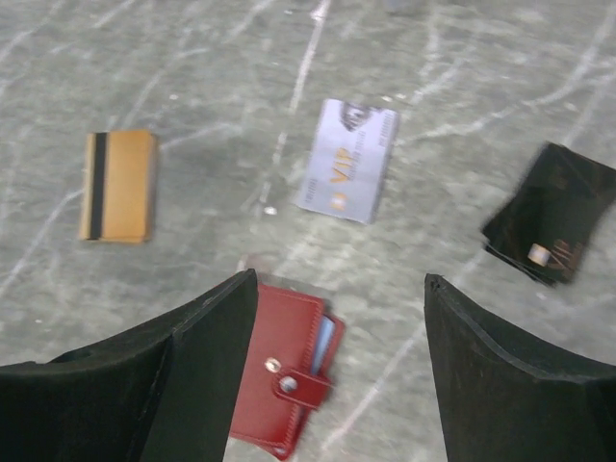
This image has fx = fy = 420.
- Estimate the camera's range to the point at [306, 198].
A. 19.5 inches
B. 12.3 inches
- B.
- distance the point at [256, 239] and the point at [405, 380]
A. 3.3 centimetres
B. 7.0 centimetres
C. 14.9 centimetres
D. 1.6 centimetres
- C.
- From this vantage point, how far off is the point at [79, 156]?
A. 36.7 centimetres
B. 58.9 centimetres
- A.
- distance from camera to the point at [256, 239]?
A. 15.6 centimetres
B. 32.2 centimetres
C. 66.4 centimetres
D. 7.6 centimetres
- B.
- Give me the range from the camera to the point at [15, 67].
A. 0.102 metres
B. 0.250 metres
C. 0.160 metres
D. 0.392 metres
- D.
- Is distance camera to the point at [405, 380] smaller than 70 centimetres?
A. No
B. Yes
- B.
